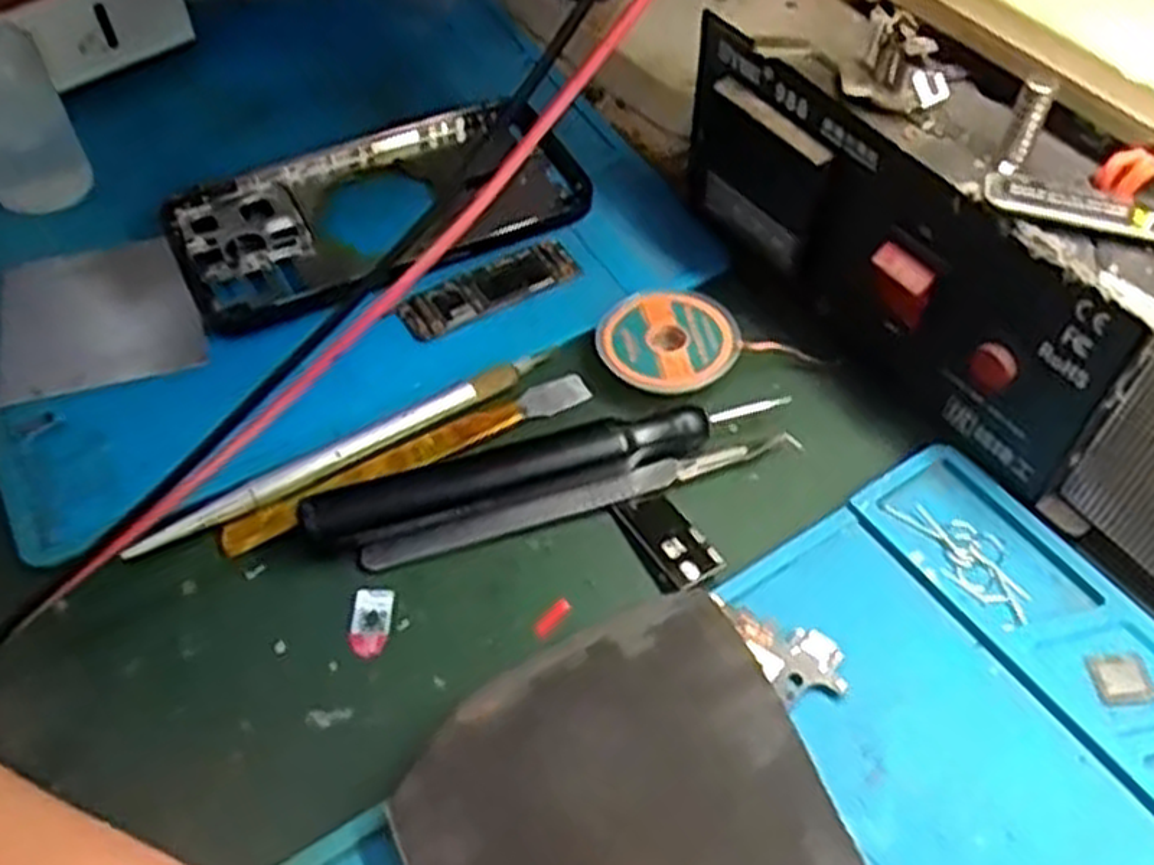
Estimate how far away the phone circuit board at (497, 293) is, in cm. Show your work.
Edge pixels: (404, 325), (569, 254)
Actual size parallel to the image plane ≈ 6.1 cm
Apparent size = sqrt((569 - 404)^2 + (325 - 254)^2) = 180 px
Focal length ≈ 1050 px
Depth = focal length * actual size / apparent size = 1050 * 6.1 / 180 = 35.6 cm
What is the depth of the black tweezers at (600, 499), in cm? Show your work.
Edge pixels: (360, 562), (794, 436)
Actual size parallel to the image plane ≈ 13.4 cm
Apparent size = sqrt((794 - 360)^2 + (562 - 436)^2) = 452 px
Depth = focal length * actual size / apparent size = 1050 * 13.4 / 452 = 31.1 cm
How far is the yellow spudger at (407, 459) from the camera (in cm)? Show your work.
Edge pixels: (219, 543), (583, 381)
Actual size parallel to the image plane ≈ 12.2 cm
Apparent size = sqrt((583 - 219)^2 + (543 - 381)^2) = 398 px
Depth = focal length * actual size / apparent size = 1050 * 12.2 / 398 = 32.2 cm
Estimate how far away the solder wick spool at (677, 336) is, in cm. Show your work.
Edge pixels: (594, 342), (742, 342)
Actual size parallel to the image plane ≈ 4.8 cm
Apparent size = 742 - 594 = 148 px
Depth = focal length * actual size / apparent size = 1050 * 4.8 / 148 = 34.1 cm
